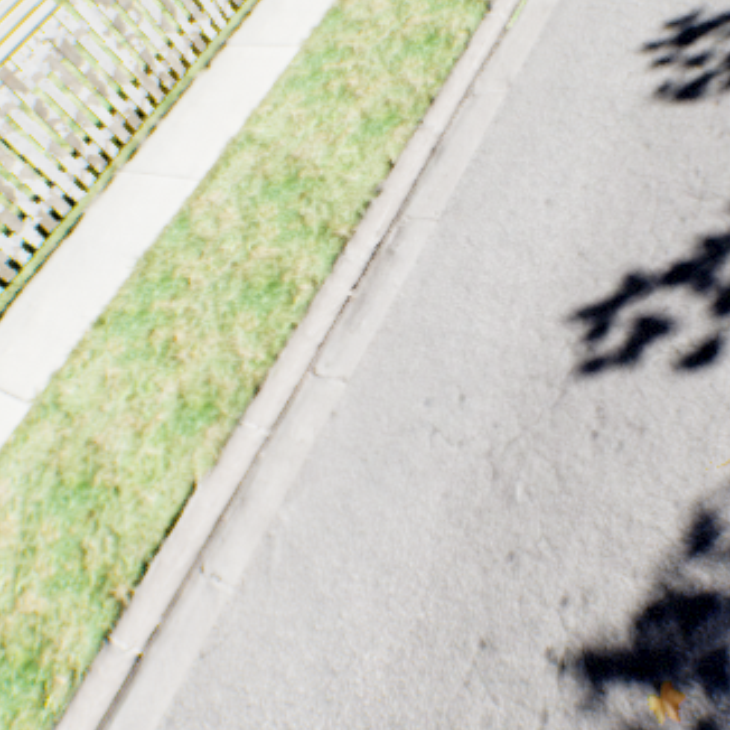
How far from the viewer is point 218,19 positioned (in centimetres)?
786

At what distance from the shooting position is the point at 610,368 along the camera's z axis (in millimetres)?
3856

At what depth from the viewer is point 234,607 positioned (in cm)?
428

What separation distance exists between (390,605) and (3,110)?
546cm

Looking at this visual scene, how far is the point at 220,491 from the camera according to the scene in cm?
459

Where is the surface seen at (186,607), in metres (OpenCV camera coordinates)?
(-0.97, 1.35, 4.44)

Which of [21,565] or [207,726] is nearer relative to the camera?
[207,726]

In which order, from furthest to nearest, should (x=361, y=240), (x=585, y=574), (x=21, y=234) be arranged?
1. (x=21, y=234)
2. (x=361, y=240)
3. (x=585, y=574)

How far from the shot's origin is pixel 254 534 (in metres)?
4.46

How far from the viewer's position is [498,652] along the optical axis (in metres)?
3.46

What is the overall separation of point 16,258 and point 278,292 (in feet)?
10.1

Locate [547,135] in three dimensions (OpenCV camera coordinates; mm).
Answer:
(1339, -1686, 4967)

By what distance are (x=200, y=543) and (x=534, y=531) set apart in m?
2.03

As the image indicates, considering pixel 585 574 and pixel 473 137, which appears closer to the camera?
pixel 585 574

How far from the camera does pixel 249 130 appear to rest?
6518 mm

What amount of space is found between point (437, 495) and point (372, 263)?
1874mm

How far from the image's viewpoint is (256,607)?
13.8 feet

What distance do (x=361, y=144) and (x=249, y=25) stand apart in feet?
9.59

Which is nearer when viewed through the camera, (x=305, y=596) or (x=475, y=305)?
(x=305, y=596)

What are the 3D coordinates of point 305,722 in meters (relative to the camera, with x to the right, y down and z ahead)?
(-0.25, 1.71, 3.76)

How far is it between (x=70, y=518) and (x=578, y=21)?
522 cm

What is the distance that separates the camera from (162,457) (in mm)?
4950

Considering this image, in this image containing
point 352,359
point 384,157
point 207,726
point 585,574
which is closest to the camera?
point 585,574
